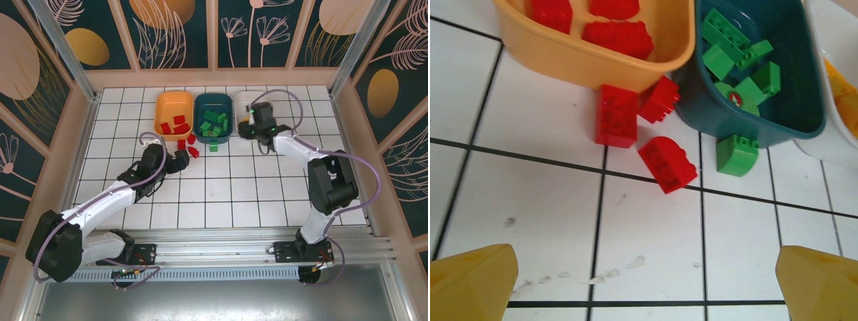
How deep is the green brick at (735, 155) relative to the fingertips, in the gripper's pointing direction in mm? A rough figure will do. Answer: 164mm.
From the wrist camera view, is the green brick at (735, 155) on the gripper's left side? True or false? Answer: False.
